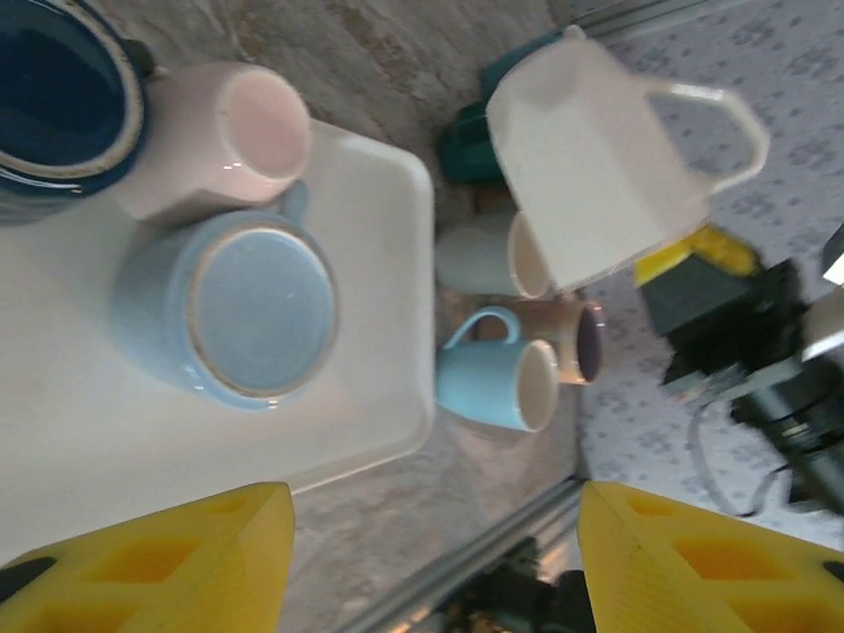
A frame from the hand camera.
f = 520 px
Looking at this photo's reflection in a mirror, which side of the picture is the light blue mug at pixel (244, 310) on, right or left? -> right
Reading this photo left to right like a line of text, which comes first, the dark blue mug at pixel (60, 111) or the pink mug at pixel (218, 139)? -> the dark blue mug
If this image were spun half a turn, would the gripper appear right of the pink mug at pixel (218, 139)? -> no
